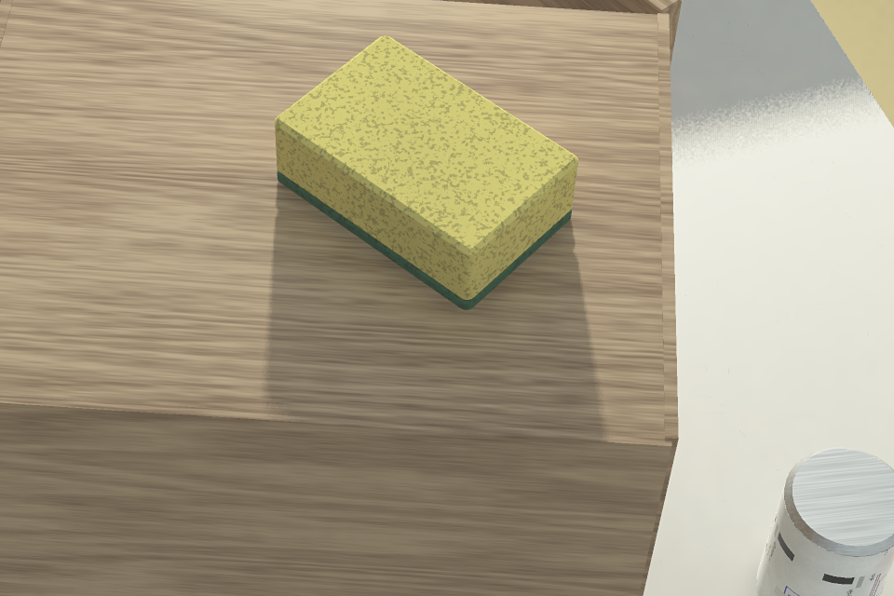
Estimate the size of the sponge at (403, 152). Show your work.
Actual size ≈ 11.9 cm
Edges: (313, 89), (539, 247)
Size in the image = sqrt((539 - 313)^2 + (247 - 89)^2) = 276 px
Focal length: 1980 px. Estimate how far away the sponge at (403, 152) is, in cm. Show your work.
Distance = focal length * actual size / size in the image = 1980 * 11.9 / 276 = 85.4 cm
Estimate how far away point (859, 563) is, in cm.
112.4
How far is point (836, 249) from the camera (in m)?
1.396
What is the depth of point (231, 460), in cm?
81.7
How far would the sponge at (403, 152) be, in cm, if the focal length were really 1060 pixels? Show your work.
Distance = focal length * actual size / size in the image = 1060 * 11.9 / 276 = 45.7 cm
